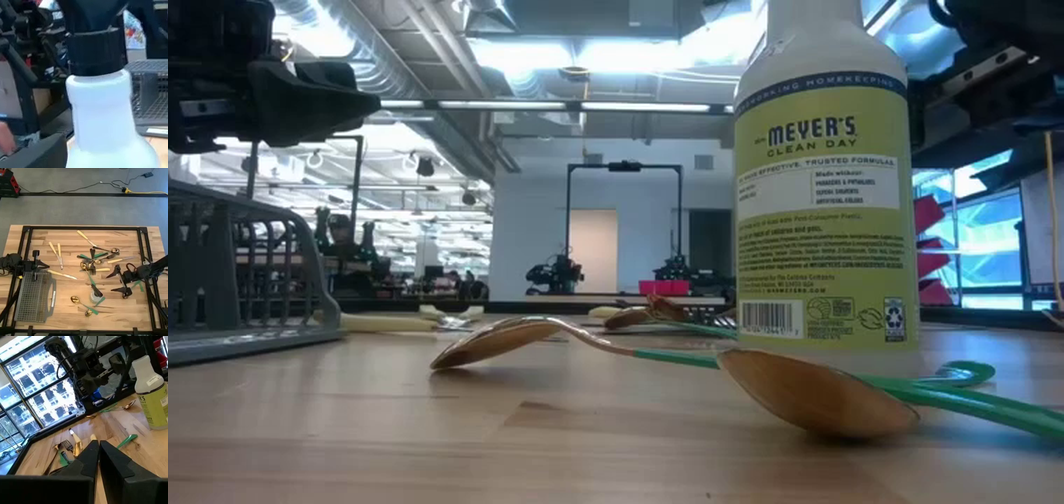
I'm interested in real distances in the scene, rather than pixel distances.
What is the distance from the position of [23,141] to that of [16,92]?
0.324 m

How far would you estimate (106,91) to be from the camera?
0.522 ft

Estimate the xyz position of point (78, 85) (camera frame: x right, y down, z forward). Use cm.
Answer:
(-0.2, 0.1, 16.2)

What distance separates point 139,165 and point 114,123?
0.031 metres

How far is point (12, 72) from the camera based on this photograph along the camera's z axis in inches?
73.06

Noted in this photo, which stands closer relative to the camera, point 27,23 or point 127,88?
point 127,88

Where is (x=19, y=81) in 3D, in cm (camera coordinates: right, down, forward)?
(-37.3, -1.0, 185.5)

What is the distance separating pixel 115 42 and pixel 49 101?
6.621 ft

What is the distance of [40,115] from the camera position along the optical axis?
2.057m

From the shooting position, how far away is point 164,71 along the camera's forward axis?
1.709ft

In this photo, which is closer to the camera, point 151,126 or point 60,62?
point 151,126

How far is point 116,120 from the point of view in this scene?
0.166m

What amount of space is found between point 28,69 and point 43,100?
135.9 centimetres

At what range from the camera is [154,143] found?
1.474ft

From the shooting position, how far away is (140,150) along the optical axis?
176mm

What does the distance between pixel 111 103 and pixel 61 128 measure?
2.071m

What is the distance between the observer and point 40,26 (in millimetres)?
825

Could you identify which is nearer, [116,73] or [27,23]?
[116,73]

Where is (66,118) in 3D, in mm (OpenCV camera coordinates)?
(-128, 271, 2333)

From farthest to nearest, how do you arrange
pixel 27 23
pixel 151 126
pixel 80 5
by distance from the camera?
pixel 27 23, pixel 151 126, pixel 80 5

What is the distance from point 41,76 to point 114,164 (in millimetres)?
694

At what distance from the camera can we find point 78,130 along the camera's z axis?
176 millimetres

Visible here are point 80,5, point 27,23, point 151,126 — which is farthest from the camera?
point 27,23
